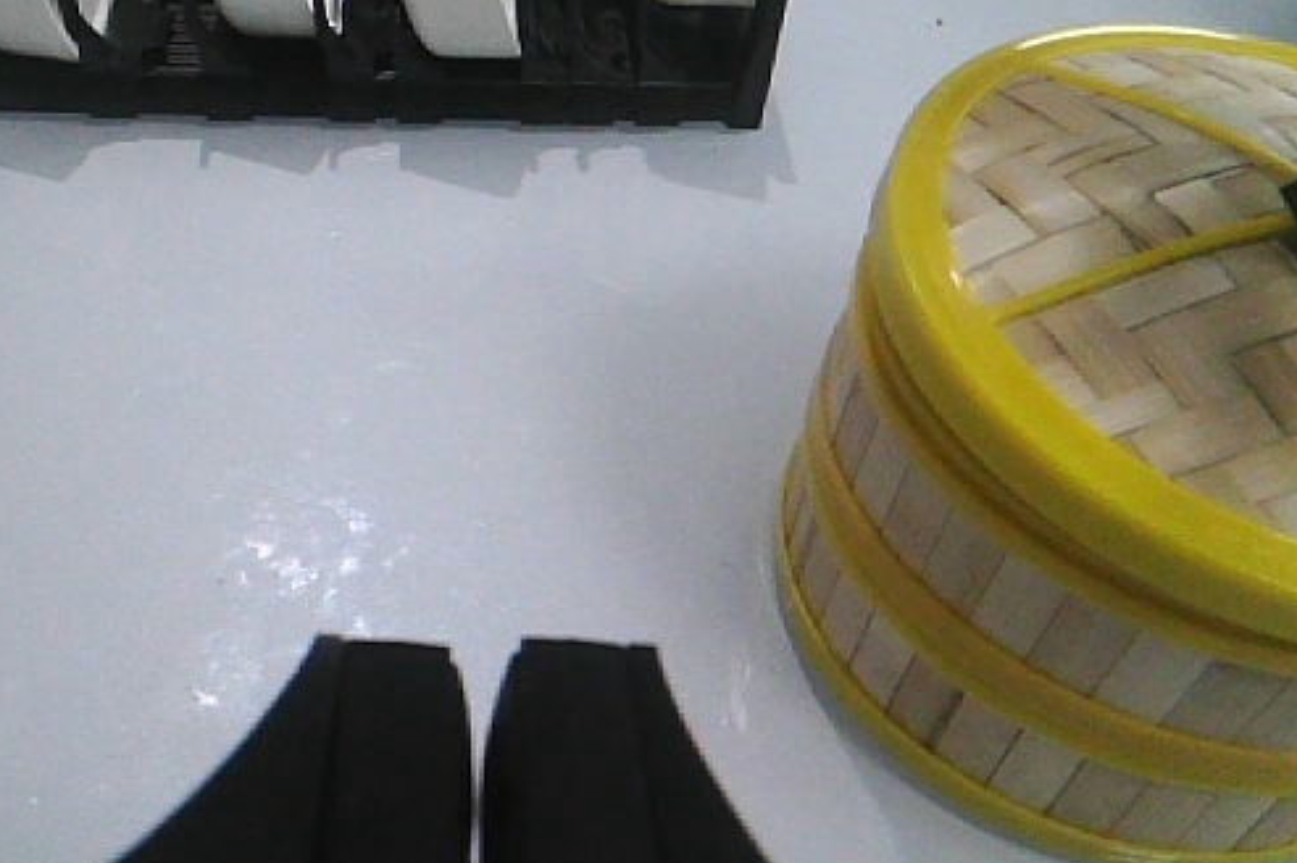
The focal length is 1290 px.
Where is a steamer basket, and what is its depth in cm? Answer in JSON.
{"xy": [1053, 488], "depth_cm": 31.5}
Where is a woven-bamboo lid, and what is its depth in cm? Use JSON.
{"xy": [1095, 277], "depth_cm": 34.6}
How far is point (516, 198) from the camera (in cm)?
61.1
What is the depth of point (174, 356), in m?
0.54
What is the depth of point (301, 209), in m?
0.60
